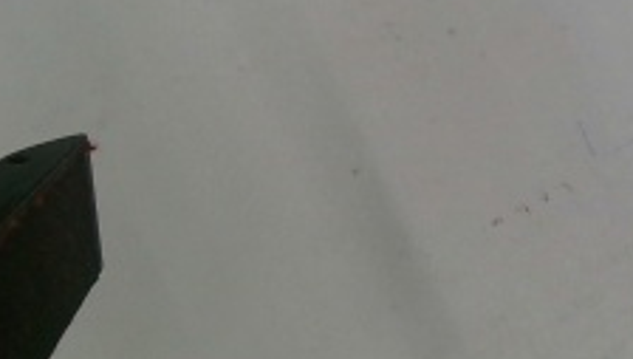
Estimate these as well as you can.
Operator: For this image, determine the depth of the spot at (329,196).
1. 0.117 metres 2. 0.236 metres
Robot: 2
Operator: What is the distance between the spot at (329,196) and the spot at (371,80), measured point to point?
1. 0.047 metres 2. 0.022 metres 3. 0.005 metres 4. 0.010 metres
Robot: 1
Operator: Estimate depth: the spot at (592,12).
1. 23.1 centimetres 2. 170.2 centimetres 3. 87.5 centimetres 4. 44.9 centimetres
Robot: 1
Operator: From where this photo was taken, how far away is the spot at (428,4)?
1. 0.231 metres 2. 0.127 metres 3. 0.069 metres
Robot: 1
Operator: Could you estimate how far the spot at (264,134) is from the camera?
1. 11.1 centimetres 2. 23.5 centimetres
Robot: 2
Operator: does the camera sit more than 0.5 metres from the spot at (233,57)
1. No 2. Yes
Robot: 1
